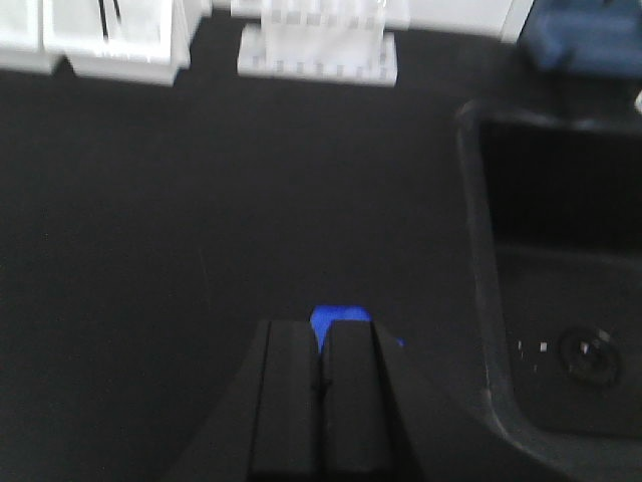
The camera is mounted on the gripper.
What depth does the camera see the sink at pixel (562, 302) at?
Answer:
approximately 76.7 cm
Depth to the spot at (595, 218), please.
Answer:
approximately 76.5 cm
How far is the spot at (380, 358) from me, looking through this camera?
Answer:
approximately 10.3 cm
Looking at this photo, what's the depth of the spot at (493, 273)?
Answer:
approximately 48.9 cm
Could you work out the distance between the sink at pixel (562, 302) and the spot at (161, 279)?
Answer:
approximately 60.4 cm
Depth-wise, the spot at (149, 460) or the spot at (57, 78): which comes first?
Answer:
the spot at (149, 460)
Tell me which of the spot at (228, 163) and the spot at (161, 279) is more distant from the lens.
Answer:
the spot at (228, 163)
